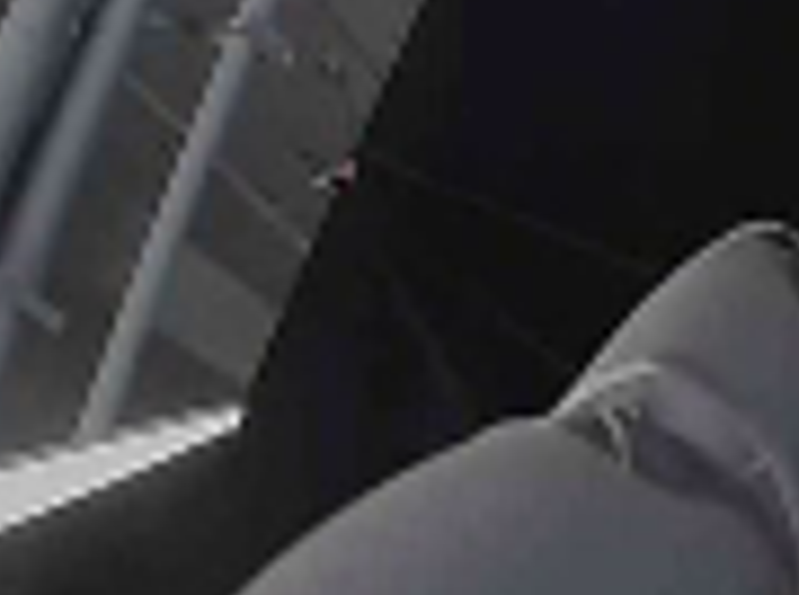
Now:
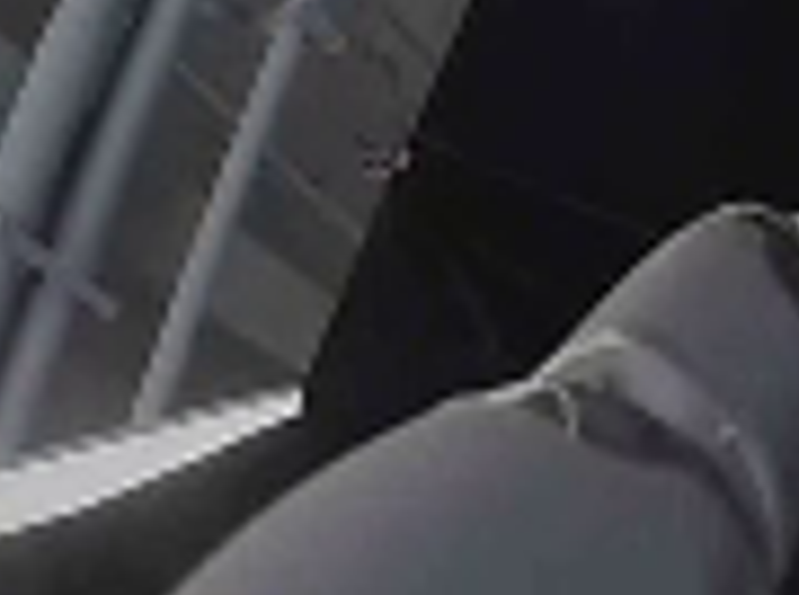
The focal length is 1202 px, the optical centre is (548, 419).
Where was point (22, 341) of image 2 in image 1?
out of view
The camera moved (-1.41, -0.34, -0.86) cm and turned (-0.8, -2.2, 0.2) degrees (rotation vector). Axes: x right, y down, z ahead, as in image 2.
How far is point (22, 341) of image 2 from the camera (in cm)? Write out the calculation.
In image 1: out of view, so can't triangulate
Depth ≈ 220.1 cm
